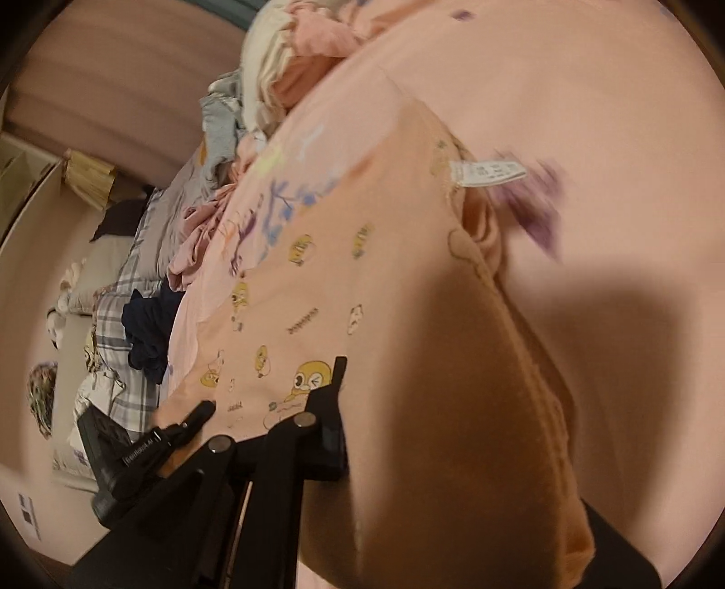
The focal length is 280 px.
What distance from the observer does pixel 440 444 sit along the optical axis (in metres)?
0.07

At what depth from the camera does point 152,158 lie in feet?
3.49

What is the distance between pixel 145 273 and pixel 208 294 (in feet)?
2.04

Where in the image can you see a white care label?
(490, 173)

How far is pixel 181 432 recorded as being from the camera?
0.579 feet

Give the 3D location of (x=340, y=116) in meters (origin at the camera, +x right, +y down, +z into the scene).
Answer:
(-0.027, -0.207, 0.274)

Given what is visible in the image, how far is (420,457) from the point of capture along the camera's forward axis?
6.5 cm

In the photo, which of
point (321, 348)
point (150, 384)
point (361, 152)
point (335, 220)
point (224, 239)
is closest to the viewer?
point (321, 348)

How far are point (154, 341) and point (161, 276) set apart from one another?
0.35 metres

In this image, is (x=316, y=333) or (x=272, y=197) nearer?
(x=316, y=333)

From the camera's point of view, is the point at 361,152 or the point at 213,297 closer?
the point at 361,152

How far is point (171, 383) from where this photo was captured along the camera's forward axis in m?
0.50

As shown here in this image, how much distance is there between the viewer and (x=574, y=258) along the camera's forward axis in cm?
8.3

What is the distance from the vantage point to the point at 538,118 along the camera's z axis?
0.10 metres

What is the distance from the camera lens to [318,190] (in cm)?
24.3

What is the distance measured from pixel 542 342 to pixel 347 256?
0.395 feet

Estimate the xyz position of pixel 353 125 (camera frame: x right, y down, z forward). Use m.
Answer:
(-0.010, -0.170, 0.241)

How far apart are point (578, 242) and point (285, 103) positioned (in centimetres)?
47.9
